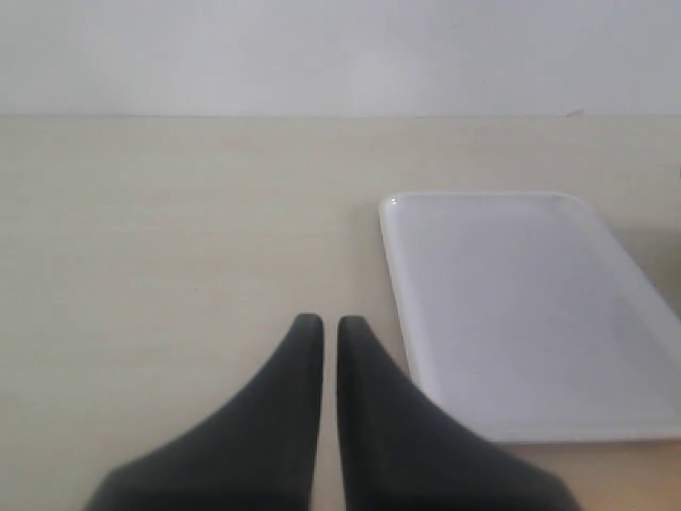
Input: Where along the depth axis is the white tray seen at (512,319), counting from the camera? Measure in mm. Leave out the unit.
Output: 376
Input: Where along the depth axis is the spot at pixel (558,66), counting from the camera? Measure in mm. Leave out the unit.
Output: 643
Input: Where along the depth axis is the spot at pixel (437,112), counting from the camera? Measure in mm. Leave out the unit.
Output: 670
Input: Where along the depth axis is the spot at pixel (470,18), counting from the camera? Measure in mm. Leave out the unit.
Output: 600
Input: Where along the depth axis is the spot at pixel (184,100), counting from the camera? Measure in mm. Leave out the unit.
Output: 637
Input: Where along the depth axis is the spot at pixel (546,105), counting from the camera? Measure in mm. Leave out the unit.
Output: 675
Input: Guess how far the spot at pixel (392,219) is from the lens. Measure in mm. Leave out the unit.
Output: 472
